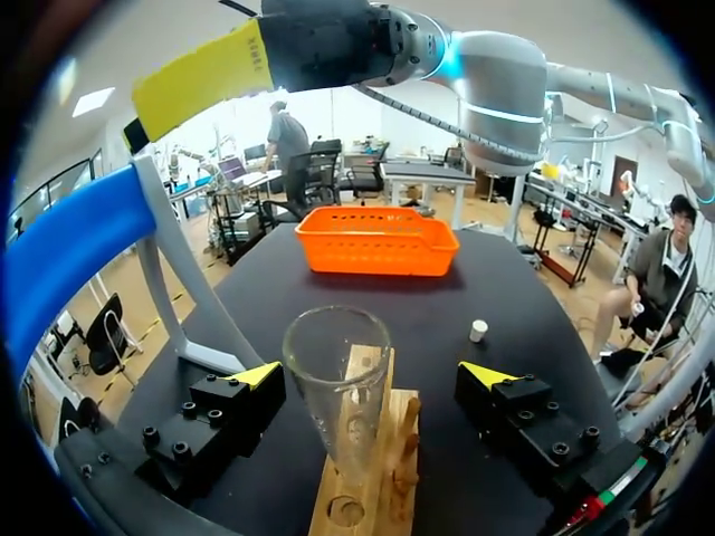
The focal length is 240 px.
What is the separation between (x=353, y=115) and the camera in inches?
159.78

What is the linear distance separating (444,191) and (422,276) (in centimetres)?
462.3

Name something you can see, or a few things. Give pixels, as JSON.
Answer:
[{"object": "clear glass test tube", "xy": [335, 374]}]

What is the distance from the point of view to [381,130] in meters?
4.203

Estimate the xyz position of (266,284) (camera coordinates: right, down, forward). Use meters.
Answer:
(-0.195, 0.009, 0.424)

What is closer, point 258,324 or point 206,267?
point 258,324

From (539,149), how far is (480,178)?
463.9 cm

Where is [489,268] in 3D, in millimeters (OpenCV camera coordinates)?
(260, -24, 463)

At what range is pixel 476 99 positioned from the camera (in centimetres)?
17.0

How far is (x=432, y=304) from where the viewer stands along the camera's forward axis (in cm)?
37.3

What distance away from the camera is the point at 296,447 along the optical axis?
187 mm

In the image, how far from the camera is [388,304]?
37.6 centimetres

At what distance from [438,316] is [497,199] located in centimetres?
475.4

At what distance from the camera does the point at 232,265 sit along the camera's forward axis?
6.596 feet

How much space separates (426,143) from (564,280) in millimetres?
3922

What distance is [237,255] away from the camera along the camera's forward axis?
2099 mm

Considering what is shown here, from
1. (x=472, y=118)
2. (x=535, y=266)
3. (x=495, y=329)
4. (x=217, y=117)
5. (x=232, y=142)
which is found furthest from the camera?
(x=217, y=117)

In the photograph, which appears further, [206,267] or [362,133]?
[362,133]
